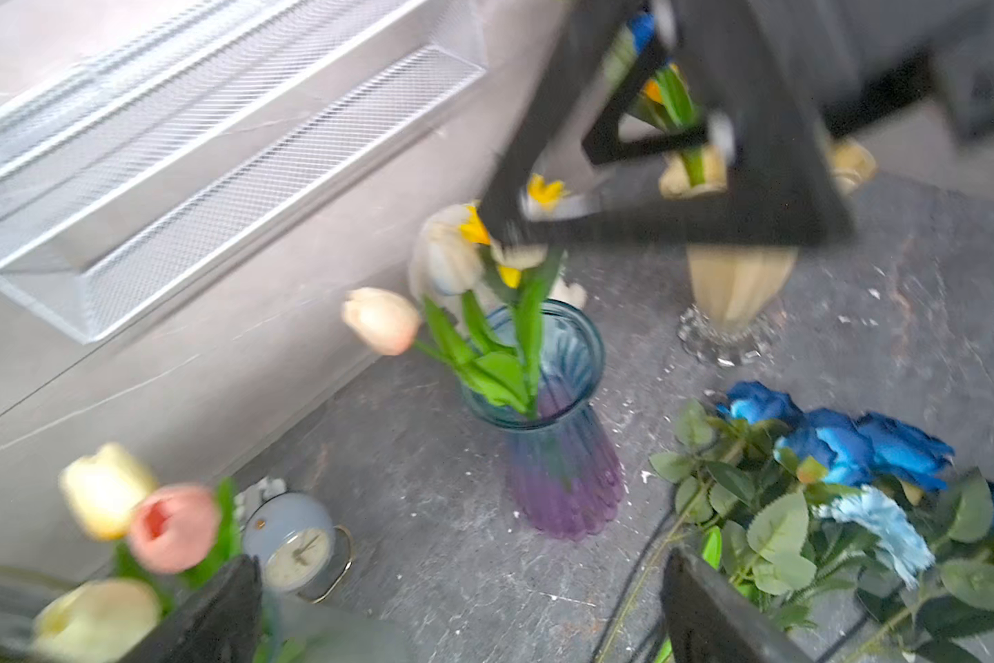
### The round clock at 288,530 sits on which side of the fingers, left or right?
left

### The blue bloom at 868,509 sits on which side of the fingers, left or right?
right

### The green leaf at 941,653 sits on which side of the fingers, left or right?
right

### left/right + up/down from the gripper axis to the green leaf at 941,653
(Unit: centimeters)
right 31.6 centimeters and down 23.2 centimeters

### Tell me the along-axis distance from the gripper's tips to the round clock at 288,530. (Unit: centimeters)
~26.0 centimeters

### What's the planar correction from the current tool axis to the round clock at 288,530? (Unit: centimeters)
left 17.0 centimeters and down 29.2 centimeters

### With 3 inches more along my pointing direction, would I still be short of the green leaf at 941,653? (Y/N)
Y

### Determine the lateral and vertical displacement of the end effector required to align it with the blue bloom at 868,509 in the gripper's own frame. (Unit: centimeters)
right 29.8 centimeters and down 18.0 centimeters

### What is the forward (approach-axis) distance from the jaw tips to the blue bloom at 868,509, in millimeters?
~181 millimeters

